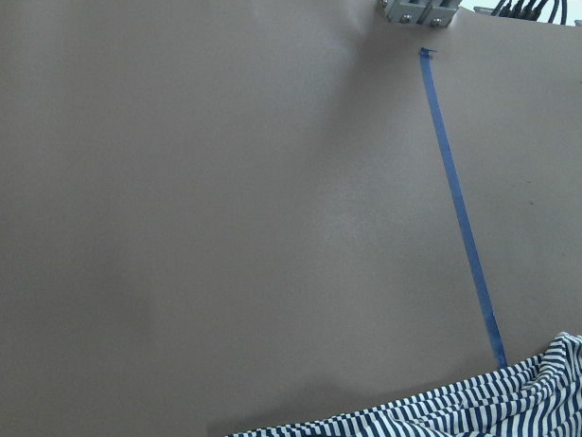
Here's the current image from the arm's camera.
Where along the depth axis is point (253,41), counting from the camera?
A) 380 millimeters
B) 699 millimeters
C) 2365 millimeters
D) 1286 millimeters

A

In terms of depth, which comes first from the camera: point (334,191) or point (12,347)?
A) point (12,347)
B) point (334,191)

A

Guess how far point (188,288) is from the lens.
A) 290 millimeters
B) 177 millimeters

A

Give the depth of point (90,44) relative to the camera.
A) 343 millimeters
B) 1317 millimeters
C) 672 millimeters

A

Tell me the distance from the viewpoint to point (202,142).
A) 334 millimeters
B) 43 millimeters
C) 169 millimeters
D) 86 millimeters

A

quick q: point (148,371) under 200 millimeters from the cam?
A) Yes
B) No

B

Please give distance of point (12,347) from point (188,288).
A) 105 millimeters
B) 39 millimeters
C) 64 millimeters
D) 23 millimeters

A

